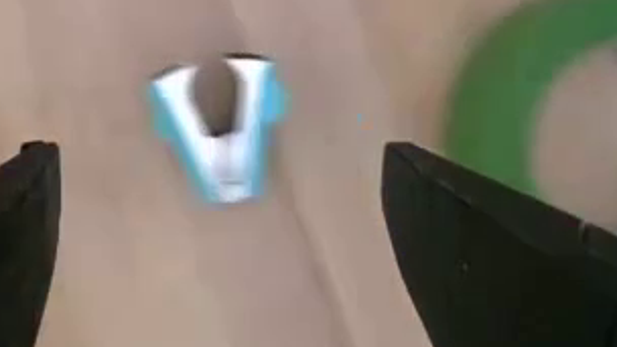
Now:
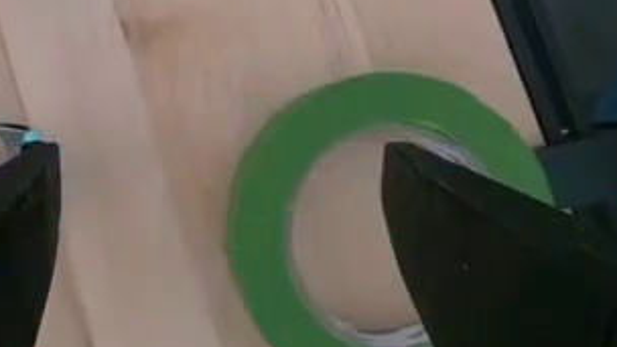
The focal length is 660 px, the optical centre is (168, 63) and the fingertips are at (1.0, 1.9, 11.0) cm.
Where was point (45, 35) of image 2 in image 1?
out of view
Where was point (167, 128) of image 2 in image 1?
[386, 50]
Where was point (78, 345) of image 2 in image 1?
[304, 270]
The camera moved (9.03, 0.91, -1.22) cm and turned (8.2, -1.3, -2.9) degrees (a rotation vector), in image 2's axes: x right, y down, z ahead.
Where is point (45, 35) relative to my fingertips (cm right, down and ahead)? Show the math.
In image 1: out of view, so can't triangulate
Depth ≈ 26.6 cm
Right of the camera = (x − centre x) × depth ÷ focal length = (45 − 168) × 26.6 ÷ 660 = -5.0 cm
Down from the camera = (y − centre y) × depth ÷ focal length = (35 − 63) × 26.6 ÷ 660 = -1.1 cm
Offset = (right, down, depth) − fingertips = (-5.0, -1.1, 26.6) − (1.0, 1.9, 11.0) = (-6.0, -3.0, 15.6) cm
Is that point where the fingertips would close? no
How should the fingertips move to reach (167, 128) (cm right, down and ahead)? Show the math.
In image 1: (386, 50)
Lens distortion: small
Corrected for the turn = (386, 50) rotated by (-8.2, 1.3, 2.9) degrees = (403, 157)
Parallax in x = 403 − 167 = 236 px
Pixels from centre = 403 − 168 = 235 px
Depth = (focal length × move right − pixels from centre × move ahead) ÷ parallax = (660 × 9.03 − 235 × (-1.22)) ÷ 236 = (5959.8 − (-286.7)) ÷ 236 = 6246.5 ÷ 236 = 26.5 cm
Right of the camera = (x − centre x) × depth ÷ focal length = (167 − 168) × 26.5 ÷ 660 = 0.0 cm
Down from the camera = (y − centre y) × depth ÷ focal length = (128 − 63) × 26.5 ÷ 660 = 2.6 cm
Offset = (right, down, depth) − fingertips = (0.0, 2.6, 26.5) − (1.0, 1.9, 11.0) = (-1.0, 0.7, 15.5) cm
Is that point where the fingertips would close? no
